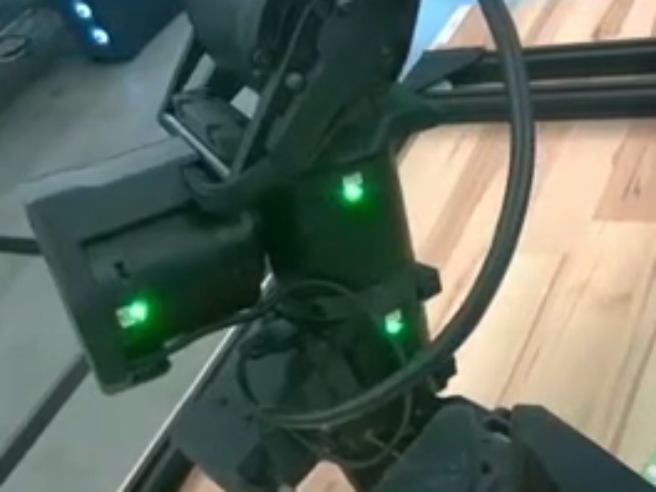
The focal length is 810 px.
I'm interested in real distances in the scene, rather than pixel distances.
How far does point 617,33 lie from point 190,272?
513 millimetres

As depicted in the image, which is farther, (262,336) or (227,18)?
(262,336)

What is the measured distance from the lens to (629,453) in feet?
1.230

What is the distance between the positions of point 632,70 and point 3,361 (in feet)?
6.895

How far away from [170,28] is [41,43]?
59.7cm

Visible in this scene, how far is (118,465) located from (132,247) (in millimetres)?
1673

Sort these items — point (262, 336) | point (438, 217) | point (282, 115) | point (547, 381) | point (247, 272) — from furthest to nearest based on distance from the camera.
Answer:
point (438, 217) > point (547, 381) > point (262, 336) > point (247, 272) > point (282, 115)

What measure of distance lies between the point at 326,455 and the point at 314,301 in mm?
60

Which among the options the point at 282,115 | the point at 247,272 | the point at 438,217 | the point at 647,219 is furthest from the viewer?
the point at 438,217

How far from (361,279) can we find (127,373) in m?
0.087

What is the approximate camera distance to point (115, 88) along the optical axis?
11.322ft

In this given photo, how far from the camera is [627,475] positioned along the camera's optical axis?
0.078 m

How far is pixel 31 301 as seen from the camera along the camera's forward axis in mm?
2501

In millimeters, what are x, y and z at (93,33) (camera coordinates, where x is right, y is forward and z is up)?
(-976, 3608, 891)

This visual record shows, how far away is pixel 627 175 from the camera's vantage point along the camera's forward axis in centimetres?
52.6

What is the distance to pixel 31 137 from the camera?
11.189ft

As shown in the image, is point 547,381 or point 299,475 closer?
point 299,475

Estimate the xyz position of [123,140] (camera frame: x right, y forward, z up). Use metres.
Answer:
(-0.727, 3.048, 0.375)

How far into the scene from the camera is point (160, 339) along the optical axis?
274 millimetres

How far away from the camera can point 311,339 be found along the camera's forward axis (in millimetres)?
303

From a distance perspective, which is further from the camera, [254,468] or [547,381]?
[547,381]

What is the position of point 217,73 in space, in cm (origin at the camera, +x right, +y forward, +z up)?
(-3.8, 29.4, 6.0)

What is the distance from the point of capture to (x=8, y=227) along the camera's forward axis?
292.8cm
